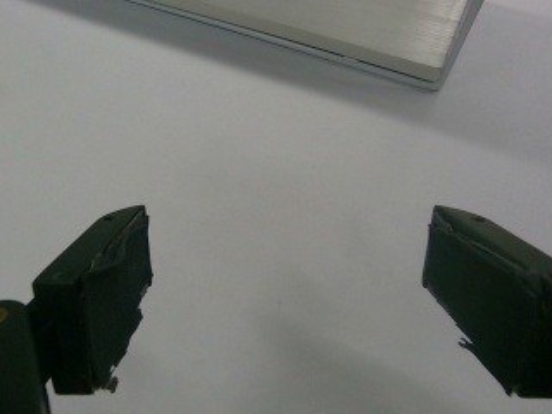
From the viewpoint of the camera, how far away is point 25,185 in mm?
180

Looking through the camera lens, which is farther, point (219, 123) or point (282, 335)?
point (219, 123)

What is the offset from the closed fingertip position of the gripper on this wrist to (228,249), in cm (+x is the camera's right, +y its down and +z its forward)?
(-2.4, 1.2, 5.4)

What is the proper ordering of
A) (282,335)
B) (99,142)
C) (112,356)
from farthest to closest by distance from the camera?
(99,142)
(282,335)
(112,356)

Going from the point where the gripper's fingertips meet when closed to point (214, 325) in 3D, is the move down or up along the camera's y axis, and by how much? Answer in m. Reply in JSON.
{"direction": "down", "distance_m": 0.040}

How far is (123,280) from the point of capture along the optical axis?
0.256ft

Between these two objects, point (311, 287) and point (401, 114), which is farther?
point (401, 114)

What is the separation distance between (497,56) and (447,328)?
0.715ft

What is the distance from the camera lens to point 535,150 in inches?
8.59

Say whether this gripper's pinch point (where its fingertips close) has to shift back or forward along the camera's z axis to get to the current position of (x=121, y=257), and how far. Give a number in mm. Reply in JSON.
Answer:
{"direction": "back", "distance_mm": 36}

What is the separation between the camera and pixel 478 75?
0.854 feet

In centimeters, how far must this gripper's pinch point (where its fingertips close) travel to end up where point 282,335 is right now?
5.5

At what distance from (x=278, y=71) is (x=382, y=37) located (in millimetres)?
74

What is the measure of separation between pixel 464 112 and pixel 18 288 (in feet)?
0.835

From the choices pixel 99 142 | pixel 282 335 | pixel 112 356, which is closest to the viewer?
pixel 112 356

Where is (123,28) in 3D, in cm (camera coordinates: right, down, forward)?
(-11.5, -13.4, 27.4)

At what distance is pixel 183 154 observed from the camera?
200mm

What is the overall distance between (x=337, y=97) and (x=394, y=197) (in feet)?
0.268

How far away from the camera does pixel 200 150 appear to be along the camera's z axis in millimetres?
202

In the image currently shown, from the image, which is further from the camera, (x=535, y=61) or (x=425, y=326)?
(x=535, y=61)

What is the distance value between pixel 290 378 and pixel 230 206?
0.082 m

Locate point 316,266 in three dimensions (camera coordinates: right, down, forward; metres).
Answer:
(0.017, 0.026, 0.165)

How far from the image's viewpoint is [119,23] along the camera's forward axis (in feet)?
0.914

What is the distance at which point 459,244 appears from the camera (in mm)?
83

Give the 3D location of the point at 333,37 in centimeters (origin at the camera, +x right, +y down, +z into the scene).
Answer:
(3.9, -11.5, 25.5)

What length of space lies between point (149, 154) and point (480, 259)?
168 mm

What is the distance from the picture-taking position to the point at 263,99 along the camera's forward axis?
9.13 inches
